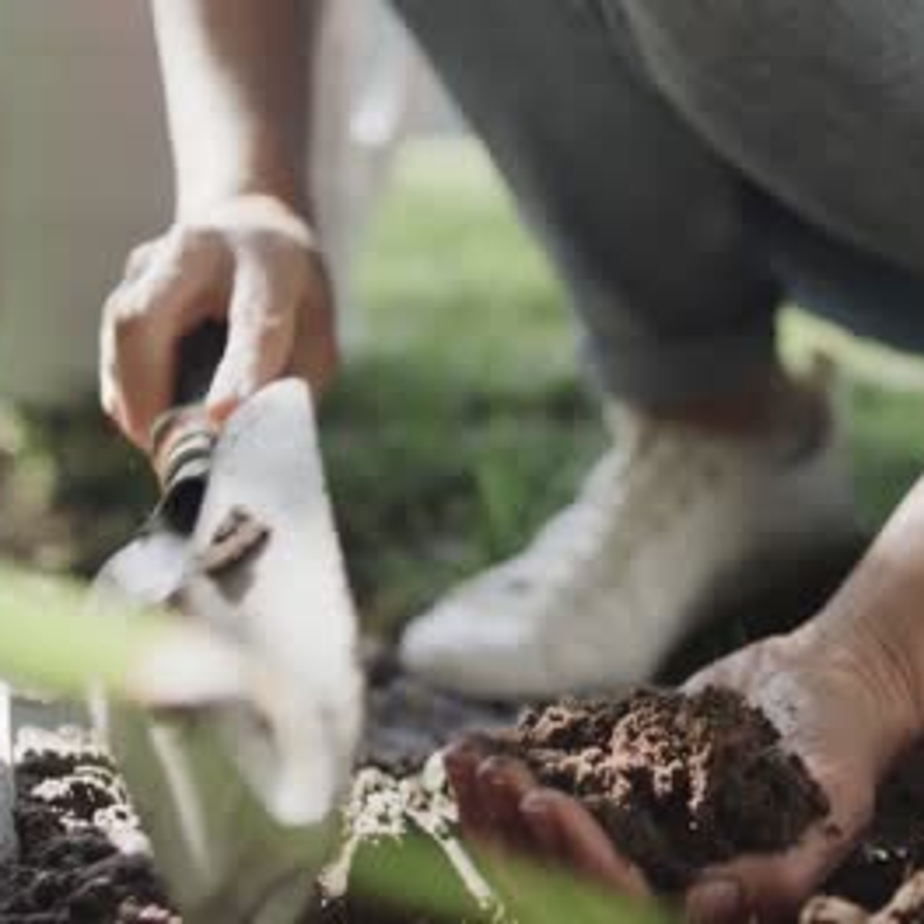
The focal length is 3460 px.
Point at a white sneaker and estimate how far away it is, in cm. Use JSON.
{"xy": [635, 561], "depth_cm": 166.6}
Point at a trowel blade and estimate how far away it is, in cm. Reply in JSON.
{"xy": [285, 593], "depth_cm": 115.1}
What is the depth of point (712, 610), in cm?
170.2
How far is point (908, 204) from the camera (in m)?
1.529
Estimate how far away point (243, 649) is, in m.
1.135
